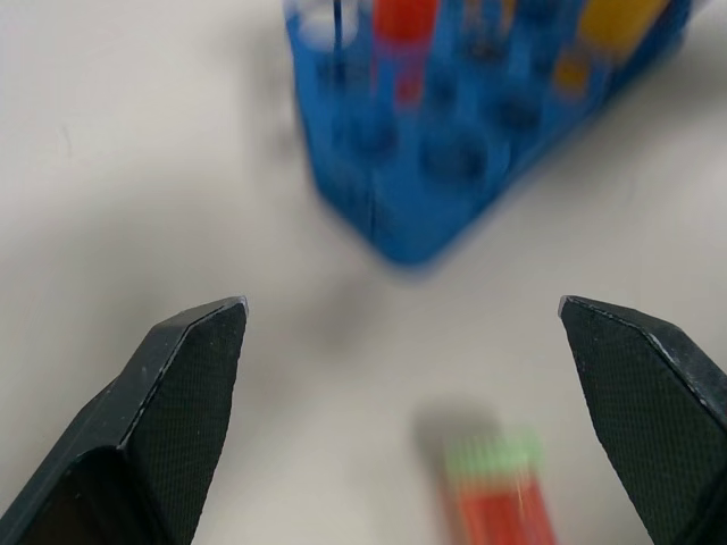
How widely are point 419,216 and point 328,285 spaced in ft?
0.178

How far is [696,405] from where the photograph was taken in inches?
2.41

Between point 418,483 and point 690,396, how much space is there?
0.396 ft

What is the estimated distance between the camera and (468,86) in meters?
0.190

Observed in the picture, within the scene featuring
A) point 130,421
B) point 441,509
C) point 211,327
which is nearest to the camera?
point 130,421

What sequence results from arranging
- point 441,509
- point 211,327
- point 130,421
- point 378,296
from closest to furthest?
1. point 130,421
2. point 211,327
3. point 441,509
4. point 378,296

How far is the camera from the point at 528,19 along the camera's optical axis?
0.674 feet

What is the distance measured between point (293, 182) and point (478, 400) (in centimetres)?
13.2

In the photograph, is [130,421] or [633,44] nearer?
[130,421]

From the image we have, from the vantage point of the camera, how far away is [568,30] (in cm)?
20.4

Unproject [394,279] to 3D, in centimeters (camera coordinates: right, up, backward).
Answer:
(1.4, -0.2, -20.2)

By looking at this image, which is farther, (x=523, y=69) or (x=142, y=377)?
(x=523, y=69)

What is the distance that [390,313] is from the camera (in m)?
0.195

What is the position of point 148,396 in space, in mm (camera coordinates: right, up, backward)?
(-29, -17, -61)

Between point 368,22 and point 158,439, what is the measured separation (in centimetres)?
19.2

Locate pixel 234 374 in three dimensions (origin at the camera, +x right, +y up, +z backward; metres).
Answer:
(-0.027, -0.020, -0.093)

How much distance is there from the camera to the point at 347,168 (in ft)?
0.582

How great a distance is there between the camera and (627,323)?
0.255 ft

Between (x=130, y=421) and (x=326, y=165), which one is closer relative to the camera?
(x=130, y=421)

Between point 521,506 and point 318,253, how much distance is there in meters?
0.127

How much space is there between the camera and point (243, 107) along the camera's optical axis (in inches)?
9.27

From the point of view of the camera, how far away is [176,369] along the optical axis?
0.222ft

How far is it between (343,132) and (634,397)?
0.142m
